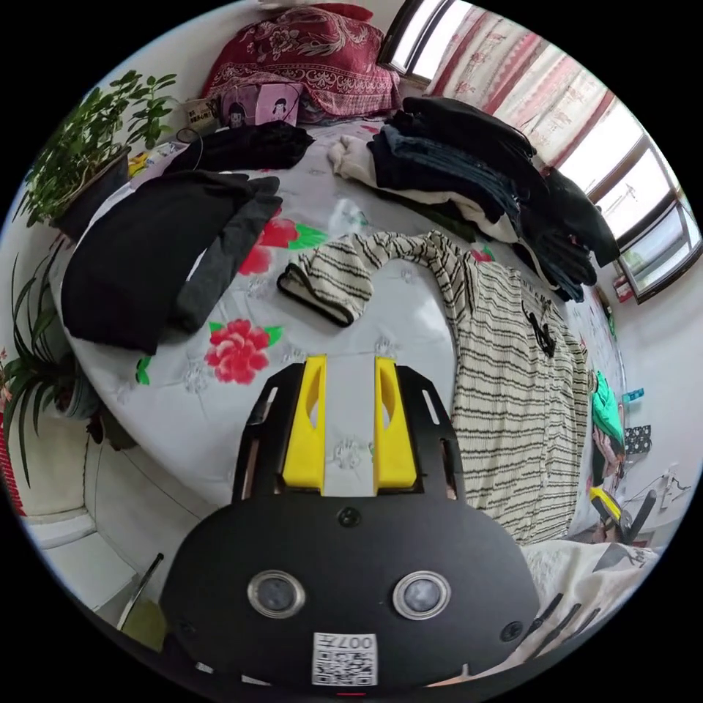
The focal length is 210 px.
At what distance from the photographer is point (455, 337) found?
323 millimetres

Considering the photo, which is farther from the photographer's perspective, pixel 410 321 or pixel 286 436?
pixel 410 321

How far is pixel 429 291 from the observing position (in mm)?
340

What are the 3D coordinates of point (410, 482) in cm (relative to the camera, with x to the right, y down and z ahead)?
(2.0, 4.2, 6.1)

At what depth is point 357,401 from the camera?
0.252 meters

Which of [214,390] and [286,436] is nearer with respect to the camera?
[286,436]

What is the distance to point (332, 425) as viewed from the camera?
0.772ft

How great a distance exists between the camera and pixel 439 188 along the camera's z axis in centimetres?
35.0

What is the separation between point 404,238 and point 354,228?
95 mm

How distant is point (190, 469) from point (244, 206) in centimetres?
41.0

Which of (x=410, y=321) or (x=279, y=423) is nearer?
(x=279, y=423)

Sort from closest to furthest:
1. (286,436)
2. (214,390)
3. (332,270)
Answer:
1. (286,436)
2. (214,390)
3. (332,270)

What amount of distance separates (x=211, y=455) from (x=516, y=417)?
480mm

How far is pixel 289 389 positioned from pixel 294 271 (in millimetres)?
203

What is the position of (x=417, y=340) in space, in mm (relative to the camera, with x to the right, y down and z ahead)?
(97, -27, 302)

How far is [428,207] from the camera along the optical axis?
408 millimetres

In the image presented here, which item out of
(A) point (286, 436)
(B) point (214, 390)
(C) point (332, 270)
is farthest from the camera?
(C) point (332, 270)

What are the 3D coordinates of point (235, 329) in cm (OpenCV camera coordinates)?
(-15.1, -3.6, 24.1)

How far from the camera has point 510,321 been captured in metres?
0.350

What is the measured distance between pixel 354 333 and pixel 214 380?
0.189 m

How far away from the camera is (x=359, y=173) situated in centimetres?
36.2

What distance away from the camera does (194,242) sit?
0.670 ft

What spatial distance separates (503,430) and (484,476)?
8.7cm
